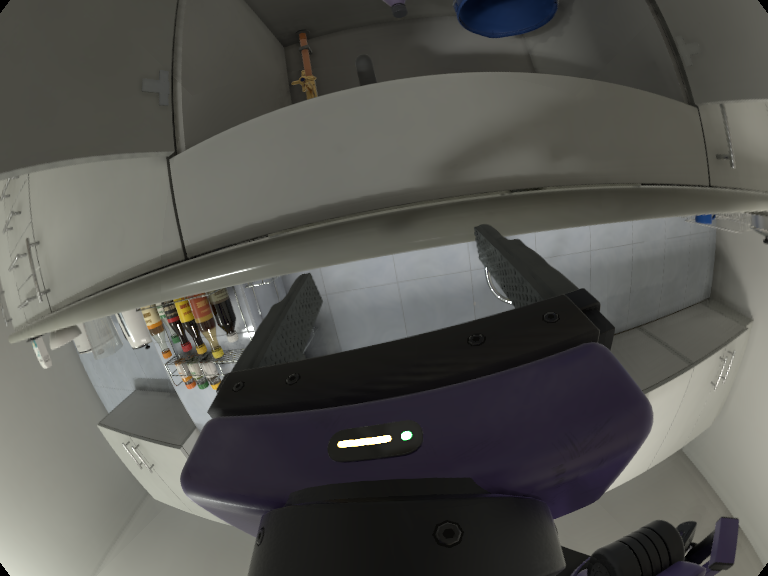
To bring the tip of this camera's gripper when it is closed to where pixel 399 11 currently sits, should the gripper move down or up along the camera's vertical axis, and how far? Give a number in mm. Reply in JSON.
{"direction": "up", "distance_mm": 549}

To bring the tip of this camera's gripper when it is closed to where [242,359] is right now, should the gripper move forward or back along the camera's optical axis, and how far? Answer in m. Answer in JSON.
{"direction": "back", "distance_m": 0.074}

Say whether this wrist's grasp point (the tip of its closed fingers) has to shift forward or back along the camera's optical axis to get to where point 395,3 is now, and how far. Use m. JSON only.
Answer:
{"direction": "forward", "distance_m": 0.191}

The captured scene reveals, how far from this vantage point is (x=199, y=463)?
51mm

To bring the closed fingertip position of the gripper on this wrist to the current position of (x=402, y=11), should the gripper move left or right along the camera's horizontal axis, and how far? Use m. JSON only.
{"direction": "right", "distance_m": 0.031}

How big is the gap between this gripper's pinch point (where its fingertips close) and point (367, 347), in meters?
0.112

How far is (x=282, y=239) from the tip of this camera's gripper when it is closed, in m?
0.129

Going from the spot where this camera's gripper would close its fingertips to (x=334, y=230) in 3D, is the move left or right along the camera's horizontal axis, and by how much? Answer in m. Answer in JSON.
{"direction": "left", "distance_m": 0.051}

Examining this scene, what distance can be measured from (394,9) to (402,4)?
0.024 m

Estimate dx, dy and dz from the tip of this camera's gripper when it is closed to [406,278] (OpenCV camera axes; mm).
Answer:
(66, -16, 731)

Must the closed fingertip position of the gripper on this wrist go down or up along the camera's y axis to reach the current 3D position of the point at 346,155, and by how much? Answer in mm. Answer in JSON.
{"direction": "up", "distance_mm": 123}

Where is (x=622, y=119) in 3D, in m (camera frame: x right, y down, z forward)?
(0.311, -0.220, 0.231)

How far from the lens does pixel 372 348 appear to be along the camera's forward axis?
3.02 inches

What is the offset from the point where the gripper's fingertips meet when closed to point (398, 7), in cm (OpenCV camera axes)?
(2.3, -55.6, 19.2)

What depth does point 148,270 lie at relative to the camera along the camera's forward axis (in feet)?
1.060

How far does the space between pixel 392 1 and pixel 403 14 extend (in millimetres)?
39

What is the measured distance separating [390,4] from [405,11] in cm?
4.0

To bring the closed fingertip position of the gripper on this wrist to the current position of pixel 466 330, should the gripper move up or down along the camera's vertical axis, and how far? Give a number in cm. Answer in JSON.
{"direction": "down", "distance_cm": 2.6}

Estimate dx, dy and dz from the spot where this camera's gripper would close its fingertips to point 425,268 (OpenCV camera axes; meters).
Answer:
(0.126, -0.048, 0.718)

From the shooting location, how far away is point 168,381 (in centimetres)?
113.4
